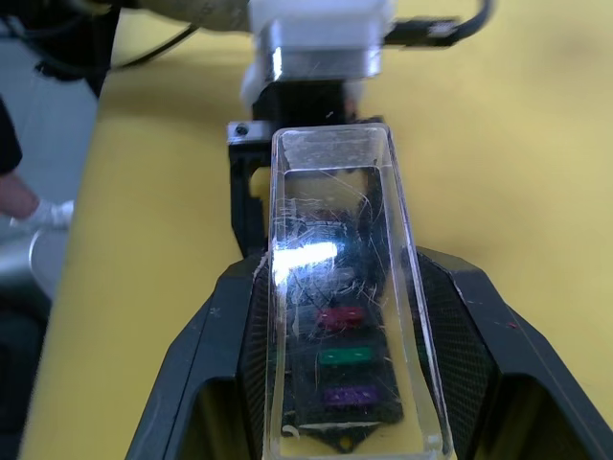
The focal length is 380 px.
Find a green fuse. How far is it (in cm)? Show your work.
Pixel: (332, 356)
Edges: (319, 358), (372, 354)
Span in the image = √((372 − 319)² + (358 − 354)²) = 53 px
Physical span ≈ 1.2 cm
Distance = focal length × physical span / span in the image = 380 × 1.2 / 53 = 8.6 cm
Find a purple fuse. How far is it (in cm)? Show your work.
Pixel: (341, 397)
Edges: (323, 398), (377, 394)
Span in the image = √((377 − 323)² + (398 − 394)²) = 54 px
Physical span ≈ 1.2 cm
Distance = focal length × physical span / span in the image = 380 × 1.2 / 54 = 8.4 cm
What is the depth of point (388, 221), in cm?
10.6
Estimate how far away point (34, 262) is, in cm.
35.1
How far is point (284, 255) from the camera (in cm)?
10.0
